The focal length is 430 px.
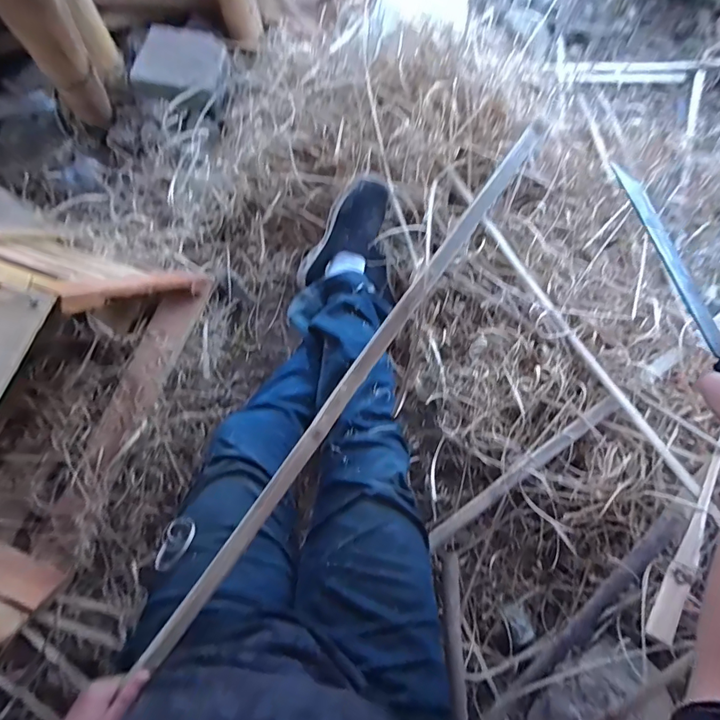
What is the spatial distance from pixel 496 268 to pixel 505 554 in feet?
1.70

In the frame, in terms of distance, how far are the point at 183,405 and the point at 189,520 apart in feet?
1.03

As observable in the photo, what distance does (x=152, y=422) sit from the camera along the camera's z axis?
792mm

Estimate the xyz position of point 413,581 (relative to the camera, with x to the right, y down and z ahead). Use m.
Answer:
(0.066, 0.266, 0.510)

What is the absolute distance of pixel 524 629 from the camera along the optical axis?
2.166ft

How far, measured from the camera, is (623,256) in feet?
2.59

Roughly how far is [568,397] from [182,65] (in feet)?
3.90

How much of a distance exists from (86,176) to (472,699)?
52.65 inches

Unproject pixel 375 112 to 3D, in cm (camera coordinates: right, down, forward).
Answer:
(3.5, -52.3, 90.1)

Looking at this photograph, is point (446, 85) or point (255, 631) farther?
point (446, 85)

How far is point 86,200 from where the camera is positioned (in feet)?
3.30

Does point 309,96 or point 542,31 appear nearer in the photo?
point 309,96

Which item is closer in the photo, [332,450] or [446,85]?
[332,450]

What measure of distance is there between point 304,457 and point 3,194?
3.153 ft

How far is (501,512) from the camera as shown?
0.71 metres

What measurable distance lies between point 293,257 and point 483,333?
0.45 meters

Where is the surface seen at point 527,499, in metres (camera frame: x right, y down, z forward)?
(0.276, 0.228, 0.687)

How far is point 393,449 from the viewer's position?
591 mm

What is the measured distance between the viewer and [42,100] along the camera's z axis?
1.04 m

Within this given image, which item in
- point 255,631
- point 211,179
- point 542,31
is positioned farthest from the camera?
point 542,31

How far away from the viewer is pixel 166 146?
98.2 centimetres

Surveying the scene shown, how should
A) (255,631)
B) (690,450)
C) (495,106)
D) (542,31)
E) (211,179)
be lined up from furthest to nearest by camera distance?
(542,31) → (211,179) → (495,106) → (690,450) → (255,631)

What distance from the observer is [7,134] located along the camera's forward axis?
1046 millimetres
